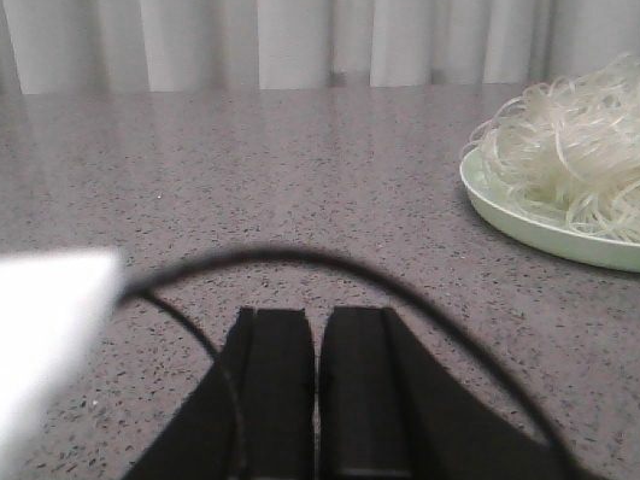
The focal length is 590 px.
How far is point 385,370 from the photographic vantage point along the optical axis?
0.099 metres

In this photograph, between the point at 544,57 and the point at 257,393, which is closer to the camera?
the point at 257,393

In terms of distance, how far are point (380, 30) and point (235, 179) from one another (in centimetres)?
32.0

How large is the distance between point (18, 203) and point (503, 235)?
32.1cm

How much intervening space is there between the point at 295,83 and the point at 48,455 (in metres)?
0.559

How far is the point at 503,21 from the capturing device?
25.71 inches

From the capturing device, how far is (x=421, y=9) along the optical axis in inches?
25.77

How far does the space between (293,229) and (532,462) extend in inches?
11.45

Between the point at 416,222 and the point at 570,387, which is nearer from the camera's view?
the point at 570,387

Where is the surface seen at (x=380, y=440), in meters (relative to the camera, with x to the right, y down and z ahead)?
(0.008, 0.027, 0.083)

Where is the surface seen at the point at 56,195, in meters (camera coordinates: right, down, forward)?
(-0.186, -0.031, 0.418)

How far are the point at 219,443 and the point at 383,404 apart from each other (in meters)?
0.027

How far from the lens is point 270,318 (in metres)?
0.110

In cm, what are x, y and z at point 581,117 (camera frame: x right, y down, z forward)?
(14.2, -6.7, 32.1)

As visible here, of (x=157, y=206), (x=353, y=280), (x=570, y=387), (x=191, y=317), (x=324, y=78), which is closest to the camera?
(x=570, y=387)

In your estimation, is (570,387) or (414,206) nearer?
(570,387)

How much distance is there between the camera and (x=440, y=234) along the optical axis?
0.342 meters

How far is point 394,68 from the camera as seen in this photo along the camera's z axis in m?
0.678

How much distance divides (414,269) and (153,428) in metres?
0.151

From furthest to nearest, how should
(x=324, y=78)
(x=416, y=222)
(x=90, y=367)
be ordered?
(x=324, y=78) → (x=416, y=222) → (x=90, y=367)

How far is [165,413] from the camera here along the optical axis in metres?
0.221

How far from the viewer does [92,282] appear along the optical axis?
258 millimetres

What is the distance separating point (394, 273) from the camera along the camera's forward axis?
0.304m
